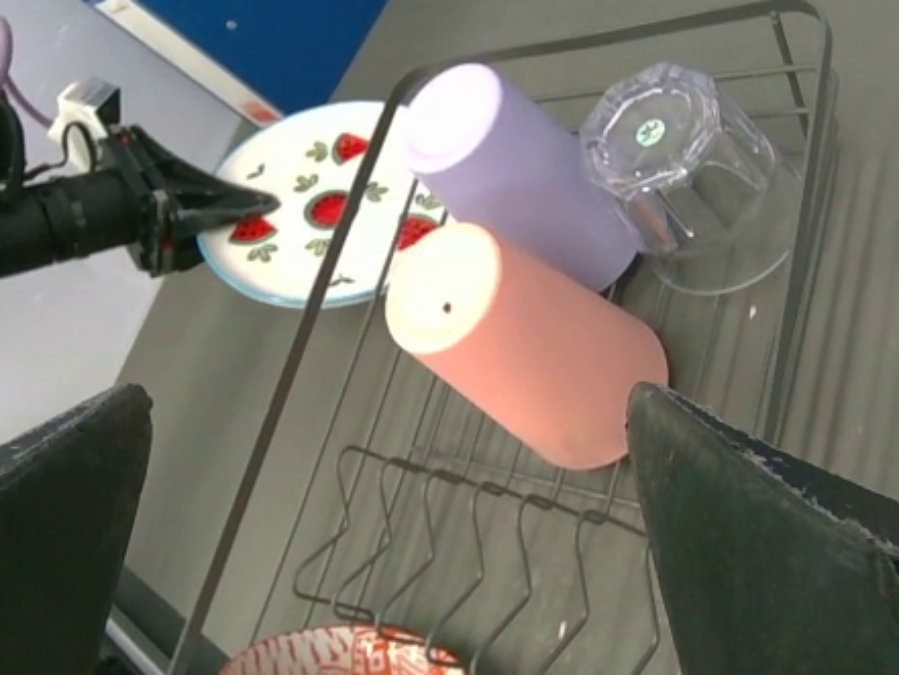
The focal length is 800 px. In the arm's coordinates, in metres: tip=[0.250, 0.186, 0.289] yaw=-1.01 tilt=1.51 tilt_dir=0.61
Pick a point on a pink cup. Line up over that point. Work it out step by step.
Pink cup: at (551, 357)
Where the gripper would land: (806, 646)
Gap right in the picture ≈ -0.043 m
Gap up in the picture ≈ 0.100 m
Picture right, in the arm's axes = (cos(yaw), sin(yaw)) = (cos(-1.01), sin(-1.01)) = (0.532, -0.847)
Picture up, in the arm's axes = (-sin(yaw), cos(yaw)) = (0.847, 0.532)
Move = gap right × picture right + gap up × picture up = -0.043 × (0.532, -0.847) + 0.100 × (0.847, 0.532) = (0.062, 0.090) m
Target = tip + move = (0.250, 0.186) + (0.062, 0.090) = (0.312, 0.276) m
Length of the move = √(0.062² + 0.090²) = 0.109 m
Lined up before moving (within 0.02 m)? 0.109 ≥ 0.02, so no
